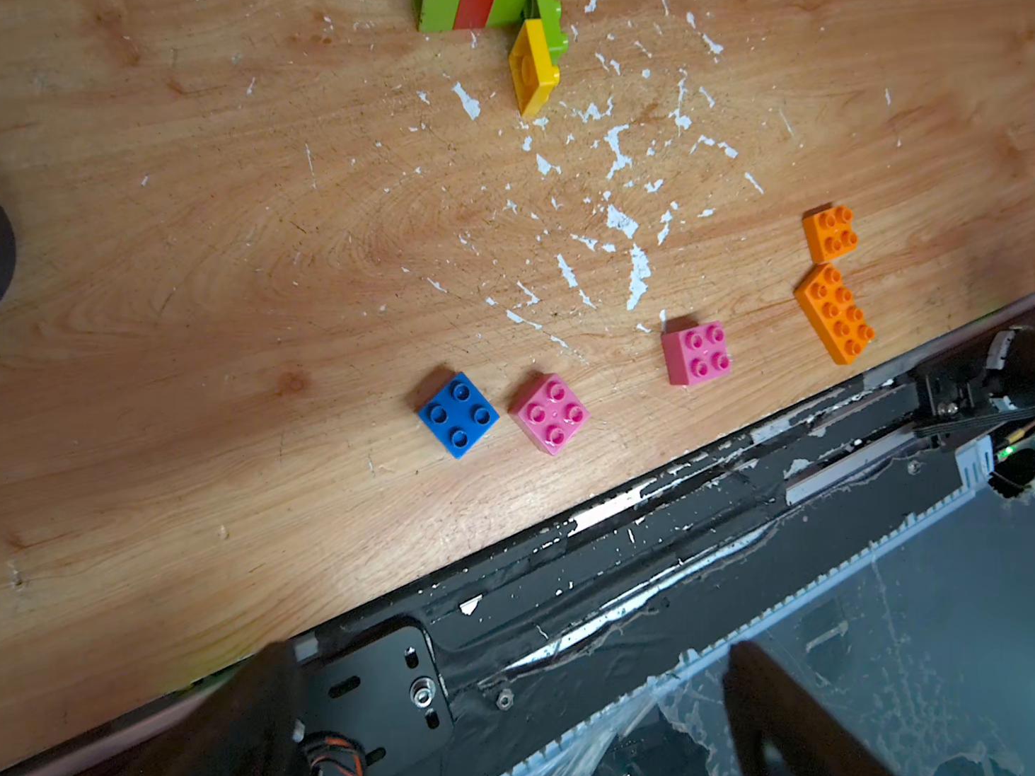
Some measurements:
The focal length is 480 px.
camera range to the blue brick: 0.25m.
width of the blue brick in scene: 0.03m.
